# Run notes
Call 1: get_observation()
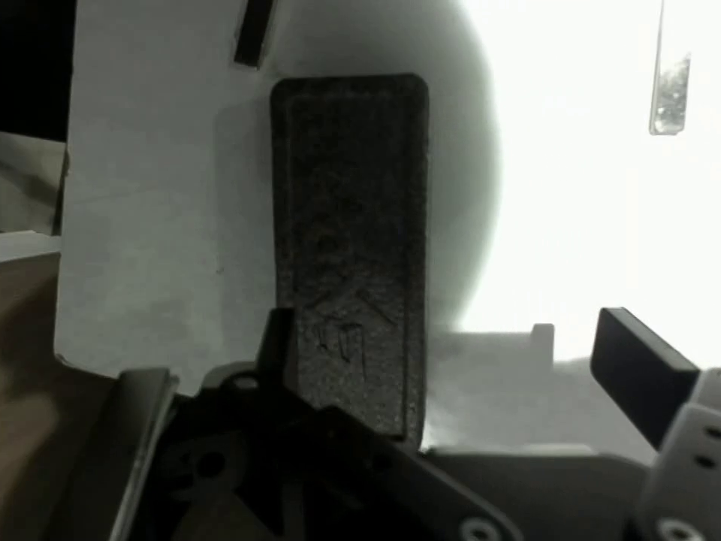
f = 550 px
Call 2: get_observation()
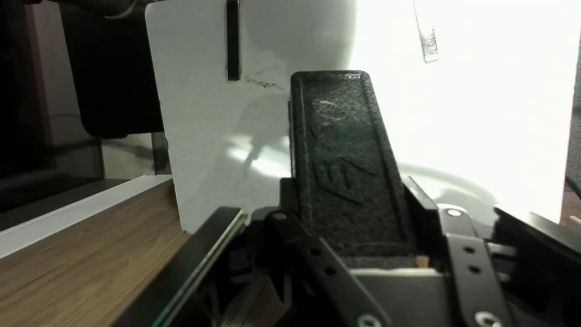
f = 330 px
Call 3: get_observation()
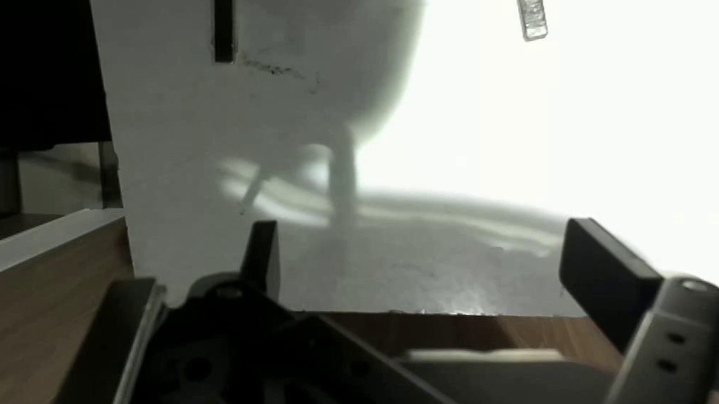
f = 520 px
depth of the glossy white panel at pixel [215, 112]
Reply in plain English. Looks like 26.4 cm.
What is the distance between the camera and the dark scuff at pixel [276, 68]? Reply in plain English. Roughly 25.4 cm from the viewpoint.
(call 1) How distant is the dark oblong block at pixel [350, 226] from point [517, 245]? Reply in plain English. Approximately 6.3 cm.
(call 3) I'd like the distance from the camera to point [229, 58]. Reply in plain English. 25.6 cm, roughly.
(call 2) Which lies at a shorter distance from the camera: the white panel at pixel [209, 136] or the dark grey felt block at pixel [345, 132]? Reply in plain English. The dark grey felt block is closest.
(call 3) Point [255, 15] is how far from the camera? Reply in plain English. It's roughly 25.0 cm from the lens.
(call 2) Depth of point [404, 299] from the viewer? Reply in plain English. Around 8.6 cm.
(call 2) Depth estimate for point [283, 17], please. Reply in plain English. 24.7 cm, roughly.
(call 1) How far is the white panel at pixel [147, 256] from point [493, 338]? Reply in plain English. About 13.9 cm apart.
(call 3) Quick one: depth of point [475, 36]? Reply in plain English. Depth: 23.6 cm.
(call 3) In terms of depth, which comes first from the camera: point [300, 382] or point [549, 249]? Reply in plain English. Pretty sure it's point [300, 382].
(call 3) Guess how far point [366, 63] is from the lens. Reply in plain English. I'd say 24.7 cm.
